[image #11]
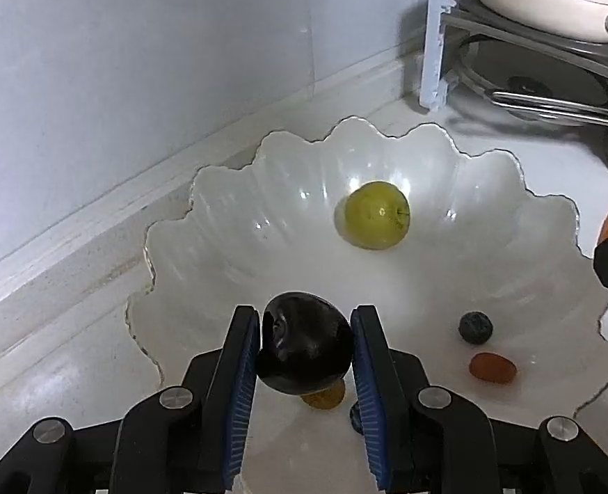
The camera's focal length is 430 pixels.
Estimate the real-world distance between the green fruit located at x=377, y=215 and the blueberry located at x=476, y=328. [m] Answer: roughly 0.102 metres
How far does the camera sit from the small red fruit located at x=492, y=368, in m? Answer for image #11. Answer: roughly 0.231 metres
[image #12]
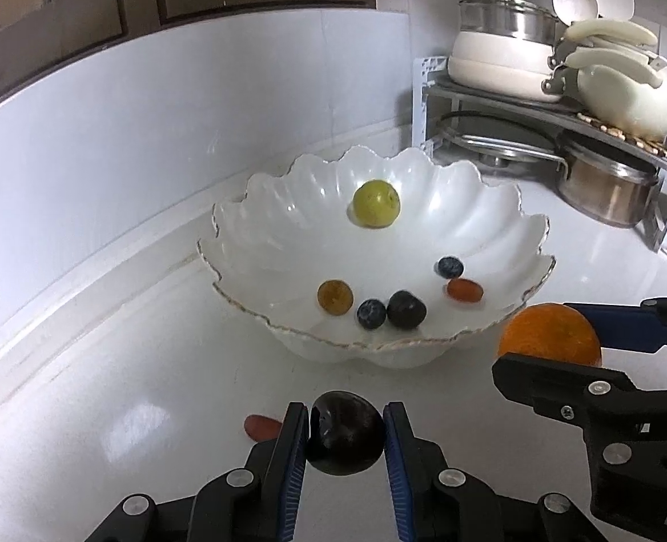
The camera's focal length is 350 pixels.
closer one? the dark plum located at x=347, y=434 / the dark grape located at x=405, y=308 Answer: the dark plum
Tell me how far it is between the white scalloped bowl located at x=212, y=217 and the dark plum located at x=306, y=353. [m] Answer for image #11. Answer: roughly 0.193 metres
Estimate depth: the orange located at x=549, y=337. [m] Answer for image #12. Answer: roughly 0.110 metres
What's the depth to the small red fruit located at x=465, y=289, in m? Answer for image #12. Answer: roughly 0.265 metres
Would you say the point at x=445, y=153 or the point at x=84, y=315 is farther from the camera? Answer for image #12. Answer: the point at x=445, y=153
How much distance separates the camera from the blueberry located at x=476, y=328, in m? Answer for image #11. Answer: roughly 0.250 metres
